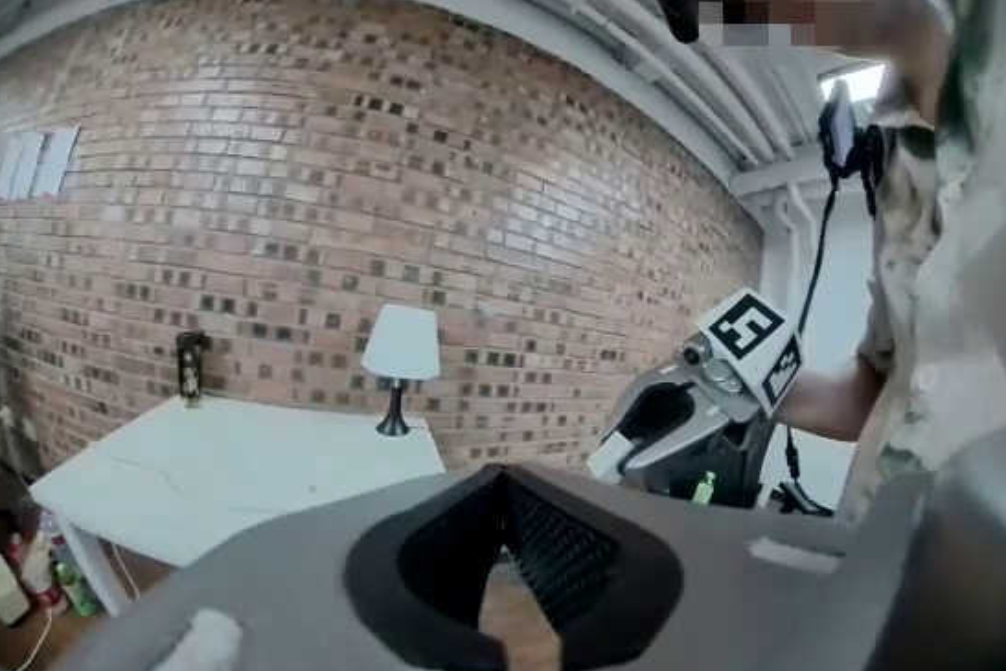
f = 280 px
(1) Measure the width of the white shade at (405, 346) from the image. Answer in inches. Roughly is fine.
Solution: about 7 in
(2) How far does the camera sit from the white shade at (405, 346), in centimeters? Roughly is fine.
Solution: about 66 cm
